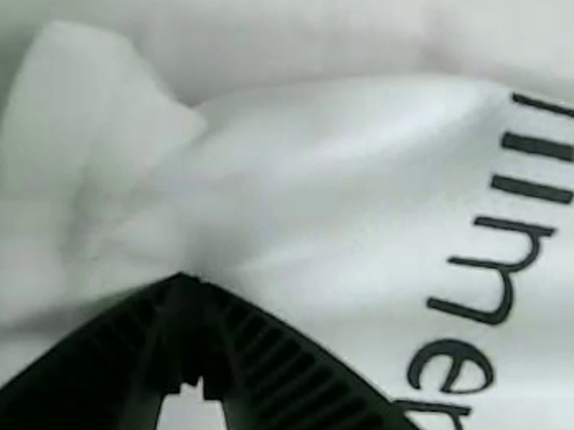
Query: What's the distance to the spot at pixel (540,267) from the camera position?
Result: 15.3cm
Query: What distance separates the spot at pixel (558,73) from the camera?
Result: 14.5cm
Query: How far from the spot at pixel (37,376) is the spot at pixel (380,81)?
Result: 7.6cm
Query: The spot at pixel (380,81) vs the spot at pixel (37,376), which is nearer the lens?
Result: The spot at pixel (37,376)
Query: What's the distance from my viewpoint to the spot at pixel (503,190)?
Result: 14.4cm
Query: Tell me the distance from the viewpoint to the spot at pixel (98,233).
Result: 13.2cm
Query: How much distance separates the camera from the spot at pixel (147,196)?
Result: 13.2cm
